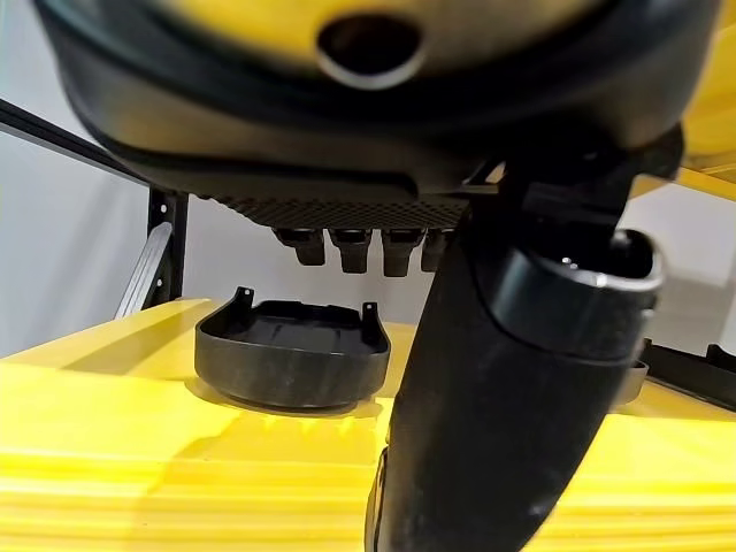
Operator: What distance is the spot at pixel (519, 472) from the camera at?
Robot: About 6.4 cm
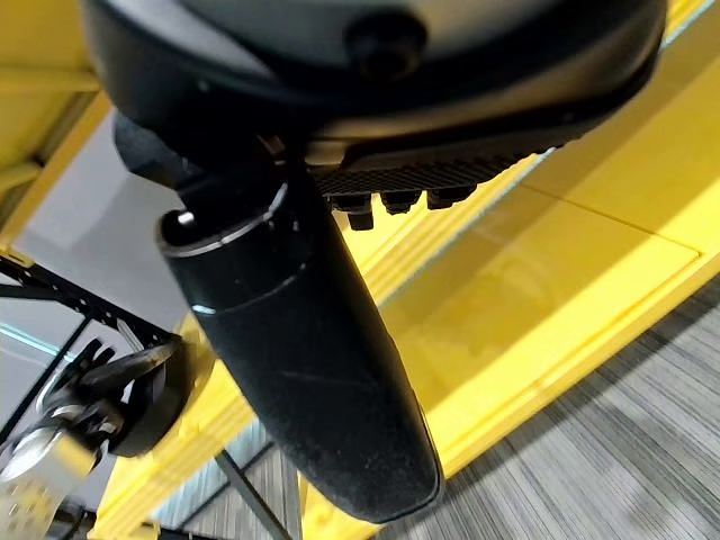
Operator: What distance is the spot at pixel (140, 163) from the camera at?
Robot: About 6.2 cm
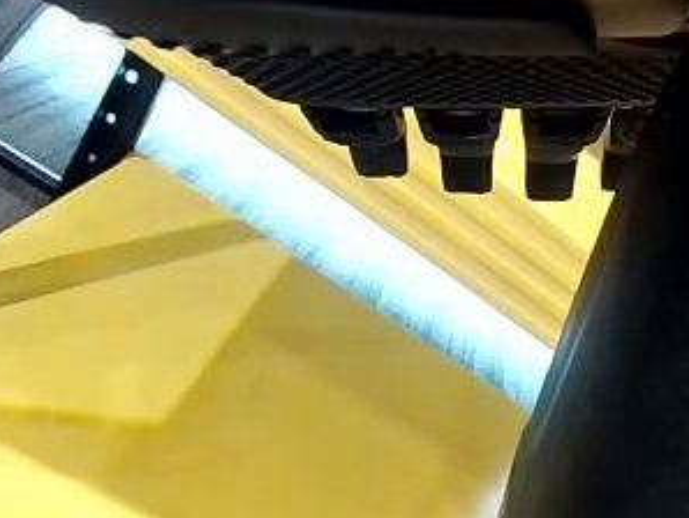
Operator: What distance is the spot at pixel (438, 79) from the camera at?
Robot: About 7.9 cm
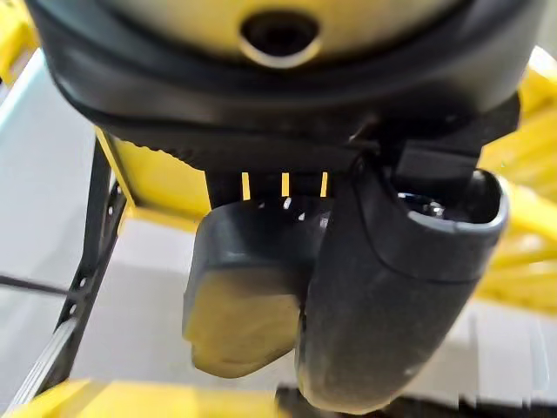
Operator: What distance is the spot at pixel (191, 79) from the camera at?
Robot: About 4.9 cm
